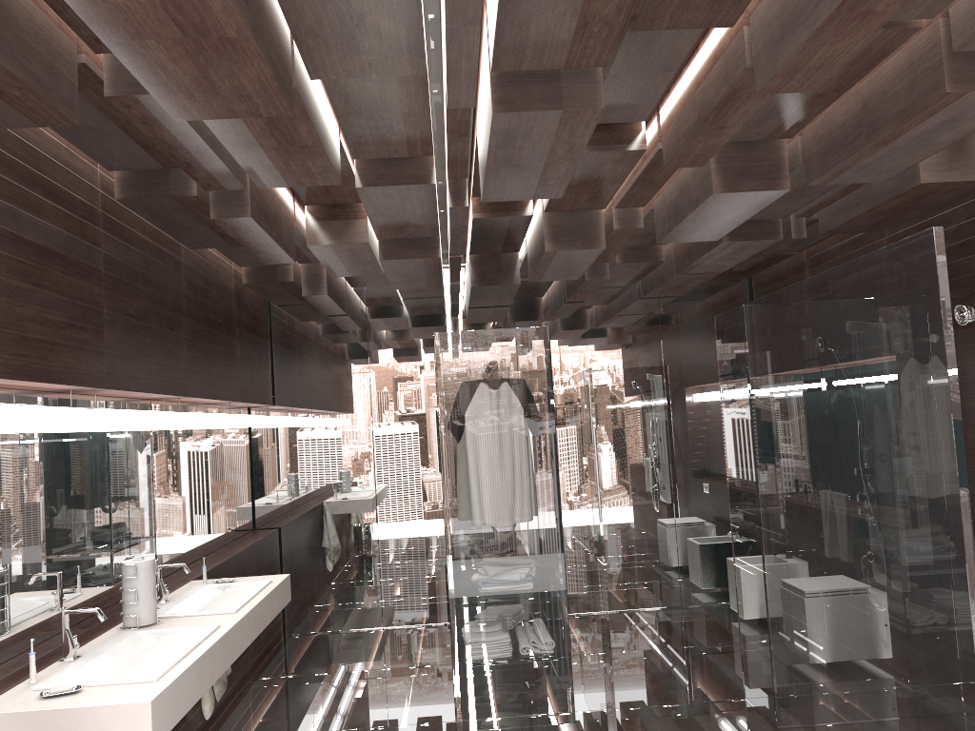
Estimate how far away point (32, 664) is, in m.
2.537
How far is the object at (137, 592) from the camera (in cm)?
326.6
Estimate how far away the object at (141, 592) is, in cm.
327.1
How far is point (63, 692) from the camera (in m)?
2.406
